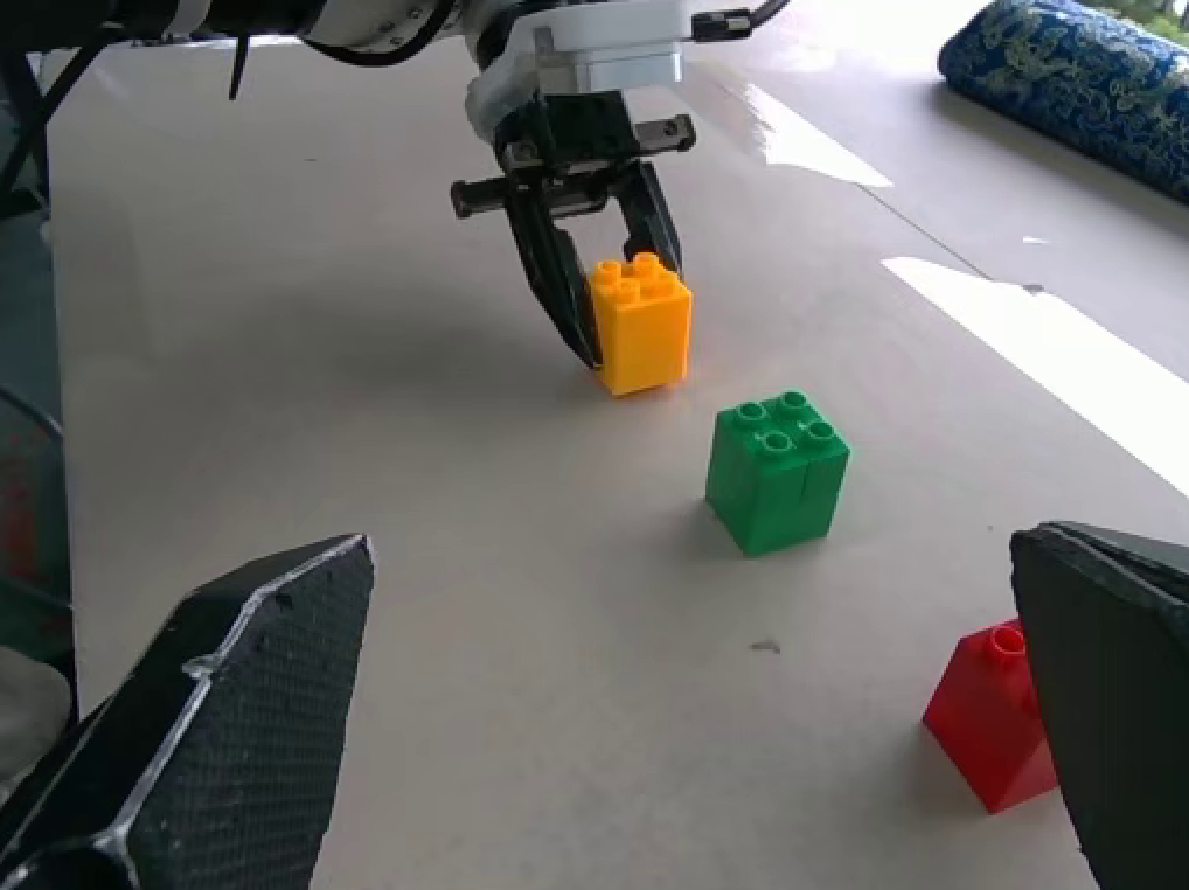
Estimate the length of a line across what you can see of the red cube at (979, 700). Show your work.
Real size ≈ 4.5 cm
Opposite edges: (965, 639), (1004, 810)
Size in pixels = √((1004 - 965)² + (810 - 639)²) = 175 px
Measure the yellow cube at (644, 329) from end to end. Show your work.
Real size ≈ 5.0 cm
Opposite edges: (638, 253), (650, 386)
Size in pixels = √((650 - 638)² + (386 - 253)²) = 134 px
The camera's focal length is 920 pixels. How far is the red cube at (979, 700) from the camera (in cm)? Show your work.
Distance = focal length · real size / size in pixels = 920 · 4.5 / 175 = 23.7 cm
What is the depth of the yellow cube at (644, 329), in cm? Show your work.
Distance = focal length · real size / size in pixels = 920 · 5.0 / 134 = 34.3 cm
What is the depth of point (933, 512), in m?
0.315
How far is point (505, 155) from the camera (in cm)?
34.1
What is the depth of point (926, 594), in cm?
28.7
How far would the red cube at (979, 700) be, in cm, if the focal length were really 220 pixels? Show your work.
Distance = focal length · real size / size in pixels = 220 · 4.5 / 175 = 5.7 cm
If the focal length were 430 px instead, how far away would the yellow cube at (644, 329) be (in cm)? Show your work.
Distance = focal length · real size / size in pixels = 430 · 5.0 / 134 = 16.0 cm
